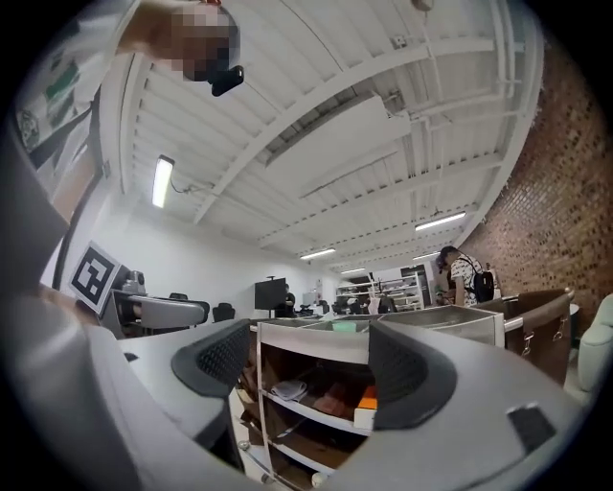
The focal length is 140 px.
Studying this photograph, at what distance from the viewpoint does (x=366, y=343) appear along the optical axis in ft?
0.930

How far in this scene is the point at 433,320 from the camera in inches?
19.49

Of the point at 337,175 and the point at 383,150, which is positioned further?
the point at 337,175

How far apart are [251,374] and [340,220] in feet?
10.897

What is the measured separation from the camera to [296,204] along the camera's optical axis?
2.775 meters

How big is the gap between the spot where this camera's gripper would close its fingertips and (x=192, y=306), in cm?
12.8

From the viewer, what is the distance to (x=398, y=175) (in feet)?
6.813

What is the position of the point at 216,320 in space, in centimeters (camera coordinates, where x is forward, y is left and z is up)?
(267.4, 202.6, -165.8)

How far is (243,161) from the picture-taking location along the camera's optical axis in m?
1.610

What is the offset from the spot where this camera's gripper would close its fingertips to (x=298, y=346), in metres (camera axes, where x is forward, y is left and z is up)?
(0.293, 0.025, -0.263)

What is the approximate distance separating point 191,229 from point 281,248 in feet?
9.136

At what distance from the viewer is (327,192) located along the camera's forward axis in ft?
8.132

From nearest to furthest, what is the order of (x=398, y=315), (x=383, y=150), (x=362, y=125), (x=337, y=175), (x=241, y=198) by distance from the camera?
1. (x=398, y=315)
2. (x=362, y=125)
3. (x=383, y=150)
4. (x=337, y=175)
5. (x=241, y=198)

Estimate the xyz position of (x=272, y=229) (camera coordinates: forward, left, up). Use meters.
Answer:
(3.684, 0.940, 0.418)

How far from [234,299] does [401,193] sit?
14.217 ft

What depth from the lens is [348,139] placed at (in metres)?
1.261

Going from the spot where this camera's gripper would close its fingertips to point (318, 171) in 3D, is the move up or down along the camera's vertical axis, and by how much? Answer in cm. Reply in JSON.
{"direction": "up", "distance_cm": 97.3}

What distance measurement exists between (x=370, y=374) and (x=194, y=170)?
3.008 m

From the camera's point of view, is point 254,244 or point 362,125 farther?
point 254,244

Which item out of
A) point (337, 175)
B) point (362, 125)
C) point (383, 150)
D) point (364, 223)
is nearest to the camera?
point (362, 125)

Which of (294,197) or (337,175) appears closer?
(337,175)

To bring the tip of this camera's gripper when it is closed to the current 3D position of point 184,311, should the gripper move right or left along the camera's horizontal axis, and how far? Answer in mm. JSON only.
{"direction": "left", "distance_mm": 126}

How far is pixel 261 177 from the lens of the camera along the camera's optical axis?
2.079 metres

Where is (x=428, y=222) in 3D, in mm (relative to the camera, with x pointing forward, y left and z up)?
(2705, -2716, 517)

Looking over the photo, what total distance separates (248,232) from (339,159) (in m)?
3.049

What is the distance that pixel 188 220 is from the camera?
2.837m

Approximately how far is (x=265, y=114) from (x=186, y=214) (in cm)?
277.4
